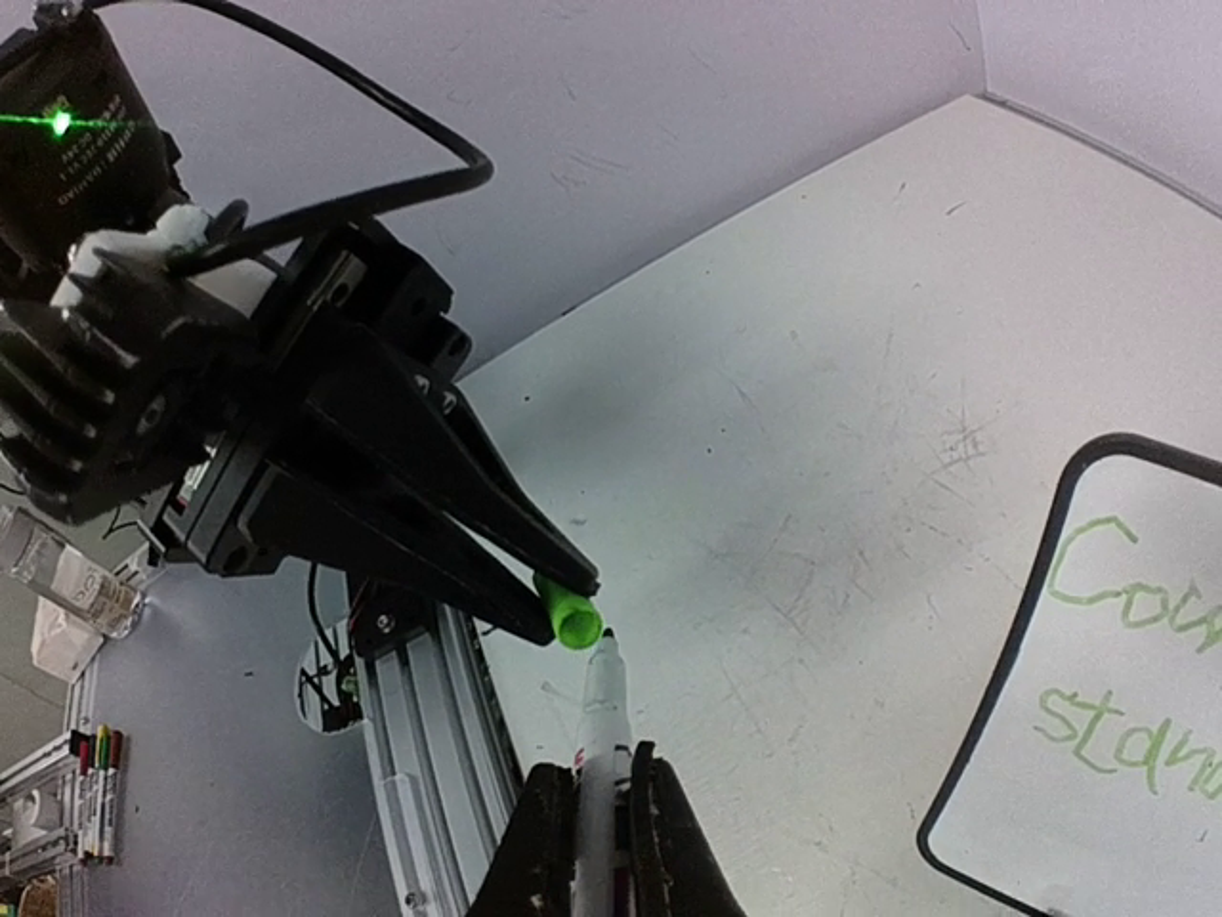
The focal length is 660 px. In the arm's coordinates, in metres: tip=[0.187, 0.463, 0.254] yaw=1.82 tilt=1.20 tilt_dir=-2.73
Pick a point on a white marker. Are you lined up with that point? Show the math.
White marker: pixel (604, 736)
Where the gripper would land if lowered straight down: (798, 875)
Gap right in the image ≈ -0.002 m
Gap up in the image ≈ 0.011 m
Image right, in the arm's axes = (cos(yaw), sin(yaw)) = (cos(1.82), sin(1.82)) = (-0.247, 0.969)
Image up, in the arm's axes = (-sin(yaw), cos(yaw)) = (-0.969, -0.247)
Move = gap right × image right + gap up × image up = -0.002 × (-0.247, 0.969) + 0.011 × (-0.969, -0.247) = (-0.010, -0.005) m
New position = tip + move = (0.187, 0.463) + (-0.010, -0.005) = (0.177, 0.458) m
Length of the move = √((-0.010)² + (-0.005)²) = 0.011 m
Lined up (within 0.02 m)? 0.011 < 0.02, so yes
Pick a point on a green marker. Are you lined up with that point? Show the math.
Green marker: pixel (575, 616)
Where the gripper would land if lowered straight down: (798, 875)
Gap right in the image ≈ -0.019 m
Gap up in the image ≈ 0.048 m
Image right, in the arm's axes = (cos(yaw), sin(yaw)) = (cos(1.82), sin(1.82)) = (-0.247, 0.969)
Image up, in the arm's axes = (-sin(yaw), cos(yaw)) = (-0.969, -0.247)
Move = gap right × image right + gap up × image up = -0.019 × (-0.247, 0.969) + 0.048 × (-0.969, -0.247) = (-0.042, -0.030) m
New position = tip + move = (0.187, 0.463) + (-0.042, -0.030) = (0.145, 0.433) m
Length of the move = √((-0.042)² + (-0.030)²) = 0.052 m
Lined up (within 0.02 m)? 0.052 ≥ 0.02, so no
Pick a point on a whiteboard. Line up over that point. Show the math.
Whiteboard: pixel (1079, 801)
Where the gripper would land if lowered straight down: (798, 875)
Gap right in the image ≈ 0.119 m
Gap up in the image ≈ -0.003 m
Image right, in the arm's axes = (cos(yaw), sin(yaw)) = (cos(1.82), sin(1.82)) = (-0.247, 0.969)
Image up, in the arm's axes = (-sin(yaw), cos(yaw)) = (-0.969, -0.247)
Move = gap right × image right + gap up × image up = 0.119 × (-0.247, 0.969) + (-0.003) × (-0.969, -0.247) = (-0.026, 0.116) m
New position = tip + move = (0.187, 0.463) + (-0.026, 0.116) = (0.161, 0.579) m
Length of the move = √((-0.026)² + 0.116²) = 0.119 m
Already lined up (within 0.02 m)? 0.119 ≥ 0.02, so no
